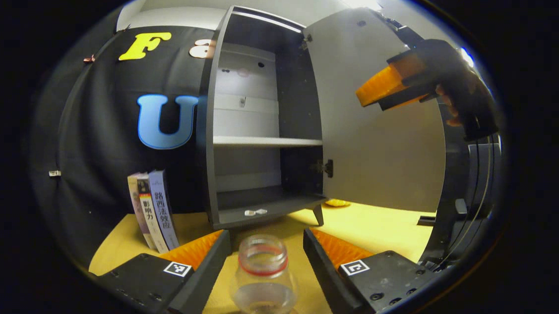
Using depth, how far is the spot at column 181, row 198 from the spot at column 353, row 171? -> As the crow flies, the spot at column 181, row 198 to the spot at column 353, row 171 is 29.1 inches.
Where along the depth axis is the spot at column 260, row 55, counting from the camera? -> Judging by eye, the spot at column 260, row 55 is 27.4 inches from the camera.
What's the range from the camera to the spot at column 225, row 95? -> The z-distance from the camera to the spot at column 225, row 95 is 23.9 inches.
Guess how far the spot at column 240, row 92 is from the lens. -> From where the picture was taken, the spot at column 240, row 92 is about 25.5 inches away.
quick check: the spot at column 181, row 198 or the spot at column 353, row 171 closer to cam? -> Of the spot at column 181, row 198 and the spot at column 353, row 171, the one in front from the camera's view is the spot at column 353, row 171.
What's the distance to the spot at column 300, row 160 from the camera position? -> From the viewpoint of this photo, the spot at column 300, row 160 is 24.4 inches away.
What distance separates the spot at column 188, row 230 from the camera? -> The estimated depth of the spot at column 188, row 230 from the camera is 19.0 inches.
